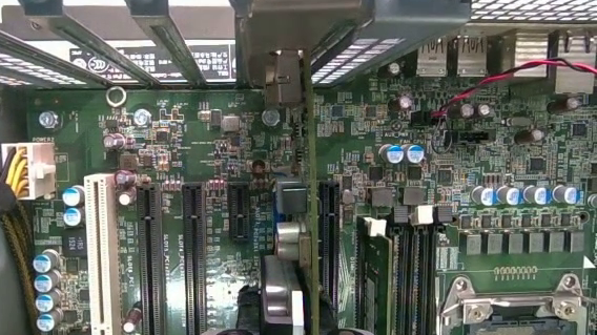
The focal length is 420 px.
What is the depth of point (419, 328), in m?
0.20
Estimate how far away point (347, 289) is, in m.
0.20
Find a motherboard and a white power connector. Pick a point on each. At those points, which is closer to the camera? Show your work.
Motherboard: at (455, 217), depth ≈ 19.9 cm
White power connector: at (40, 153), depth ≈ 17.2 cm
Compare the depths: 17.2 < 19.9
Answer: white power connector
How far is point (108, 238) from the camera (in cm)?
18.1
